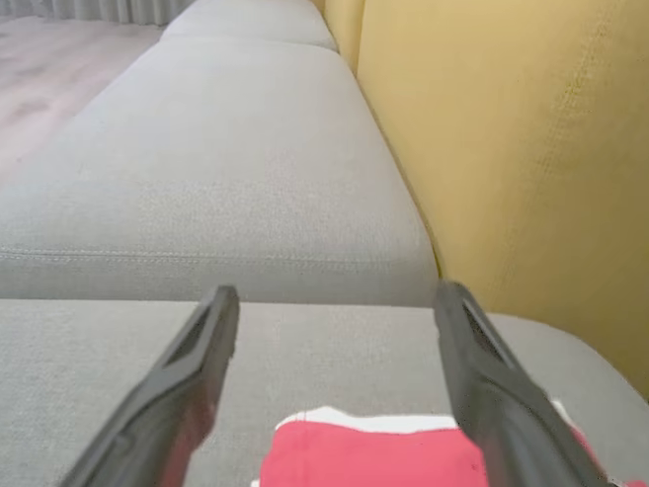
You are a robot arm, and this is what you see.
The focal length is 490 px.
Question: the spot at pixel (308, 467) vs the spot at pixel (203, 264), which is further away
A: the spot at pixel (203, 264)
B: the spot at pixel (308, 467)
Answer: A

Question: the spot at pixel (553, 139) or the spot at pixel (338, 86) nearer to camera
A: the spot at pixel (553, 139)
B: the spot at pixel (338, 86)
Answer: A

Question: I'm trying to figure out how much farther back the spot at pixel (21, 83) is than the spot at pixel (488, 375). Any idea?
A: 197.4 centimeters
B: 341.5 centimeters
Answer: A

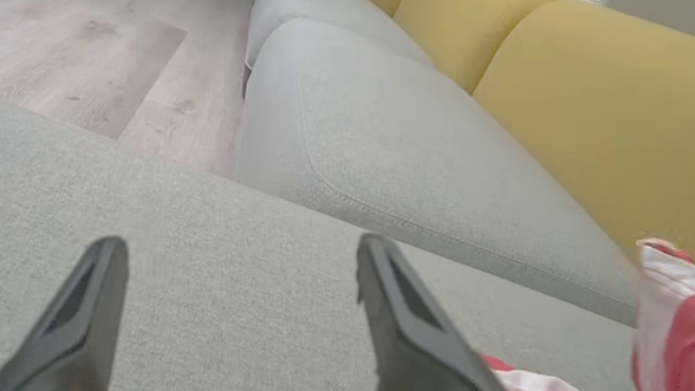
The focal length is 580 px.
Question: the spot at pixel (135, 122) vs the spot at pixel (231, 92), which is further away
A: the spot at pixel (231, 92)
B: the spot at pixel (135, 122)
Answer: A

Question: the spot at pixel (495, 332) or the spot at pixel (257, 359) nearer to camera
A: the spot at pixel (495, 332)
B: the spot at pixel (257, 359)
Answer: B

